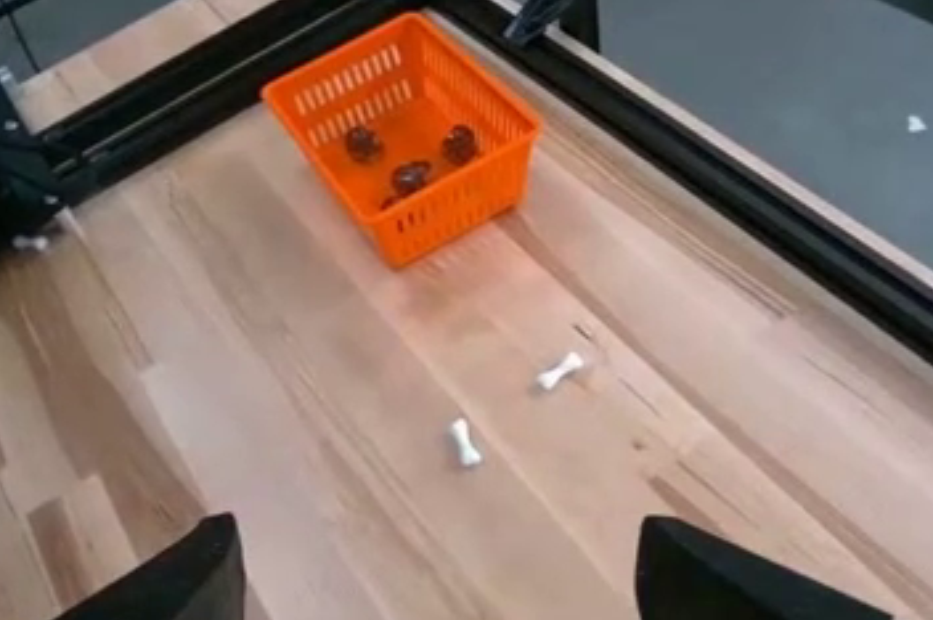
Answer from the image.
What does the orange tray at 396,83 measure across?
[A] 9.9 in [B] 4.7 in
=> B
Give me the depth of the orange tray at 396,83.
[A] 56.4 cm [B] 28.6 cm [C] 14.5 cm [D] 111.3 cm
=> A
